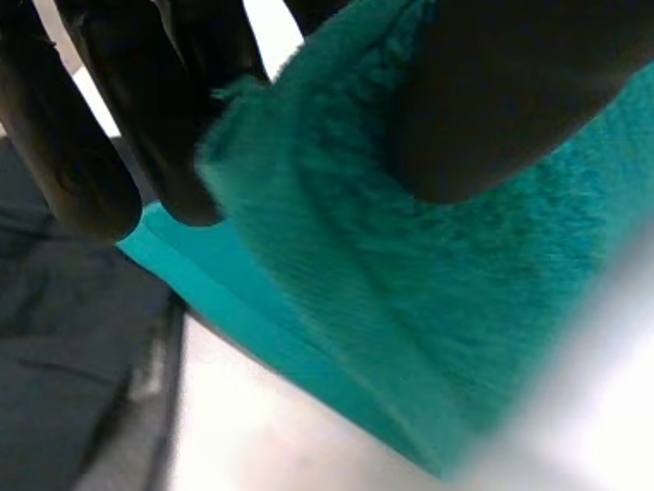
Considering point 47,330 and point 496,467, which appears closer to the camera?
point 496,467

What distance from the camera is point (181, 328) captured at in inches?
13.69

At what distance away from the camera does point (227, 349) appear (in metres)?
0.33

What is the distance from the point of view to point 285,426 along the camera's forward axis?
0.911 ft

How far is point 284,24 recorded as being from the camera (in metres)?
0.50

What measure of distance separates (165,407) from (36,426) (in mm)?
58

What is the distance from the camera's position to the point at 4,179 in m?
0.40

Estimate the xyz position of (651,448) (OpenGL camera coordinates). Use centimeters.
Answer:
(9.5, -6.0, -20.6)

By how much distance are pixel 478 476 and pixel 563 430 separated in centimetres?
3.1

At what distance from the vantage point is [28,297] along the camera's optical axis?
35.9cm

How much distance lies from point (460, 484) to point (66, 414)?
169 mm

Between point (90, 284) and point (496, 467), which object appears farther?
point (90, 284)

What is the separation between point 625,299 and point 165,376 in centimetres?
20.9

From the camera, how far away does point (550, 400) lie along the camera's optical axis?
8.97 inches

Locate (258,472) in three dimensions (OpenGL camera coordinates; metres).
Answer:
(-0.028, -0.091, -0.270)

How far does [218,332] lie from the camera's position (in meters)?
0.33

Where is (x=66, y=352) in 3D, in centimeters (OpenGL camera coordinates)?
(-12.1, -5.0, -30.5)

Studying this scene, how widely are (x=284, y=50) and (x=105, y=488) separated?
0.32 m

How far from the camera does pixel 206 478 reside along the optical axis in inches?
11.05

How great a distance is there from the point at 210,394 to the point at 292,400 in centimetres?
4.8
